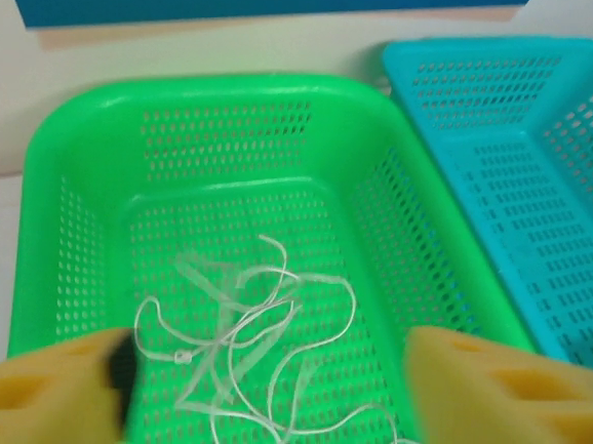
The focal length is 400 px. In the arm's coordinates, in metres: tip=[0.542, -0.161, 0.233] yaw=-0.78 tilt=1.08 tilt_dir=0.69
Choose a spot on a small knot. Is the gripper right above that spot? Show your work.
Small knot: at (182, 356)
Where the gripper would land: (219, 434)
Error right in the image: about -0.028 m
Error up in the image: about 0.045 m
Image right, in the arm's axes = (cos(yaw), sin(yaw)) = (cos(-0.78), sin(-0.78)) = (0.711, -0.703)
Image up, in the arm's axes = (-sin(yaw), cos(yaw)) = (0.703, 0.711)
Move = error right * image right + error up * image up = -0.028 * (0.711, -0.703) + 0.045 * (0.703, 0.711) = (0.012, 0.052) m
Target = tip + move = (0.542, -0.161) + (0.012, 0.052) = (0.554, -0.109) m
Distance to move = sqrt(0.012^2 + 0.052^2) = 0.053 m
Lined up (within 0.02 m)? 0.053 >= 0.02, so no
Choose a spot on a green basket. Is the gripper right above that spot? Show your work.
Green basket: at (148, 171)
Where the gripper would land: (219, 434)
Error right in the image: about -0.069 m
Error up in the image: about 0.178 m
Image right, in the arm's axes = (cos(yaw), sin(yaw)) = (cos(-0.78), sin(-0.78)) = (0.711, -0.703)
Image up, in the arm's axes = (-sin(yaw), cos(yaw)) = (0.703, 0.711)
Move = error right * image right + error up * image up = -0.069 * (0.711, -0.703) + 0.178 * (0.703, 0.711) = (0.076, 0.175) m
Target = tip + move = (0.542, -0.161) + (0.076, 0.175) = (0.618, 0.014) m
Distance to move = sqrt(0.076^2 + 0.175^2) = 0.191 m
Lined up (within 0.02 m)? 0.191 >= 0.02, so no
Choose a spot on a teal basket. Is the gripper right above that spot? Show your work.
Teal basket: at (502, 108)
Where the gripper would land: (219, 434)
Error right in the image: about 0.280 m
Error up in the image: about 0.298 m
Image right, in the arm's axes = (cos(yaw), sin(yaw)) = (cos(-0.78), sin(-0.78)) = (0.711, -0.703)
Image up, in the arm's axes = (-sin(yaw), cos(yaw)) = (0.703, 0.711)
Move = error right * image right + error up * image up = 0.280 * (0.711, -0.703) + 0.298 * (0.703, 0.711) = (0.409, 0.015) m
Target = tip + move = (0.542, -0.161) + (0.409, 0.015) = (0.951, -0.146) m
Distance to move = sqrt(0.409^2 + 0.015^2) = 0.409 m
Lined up (within 0.02 m)? 0.409 >= 0.02, so no
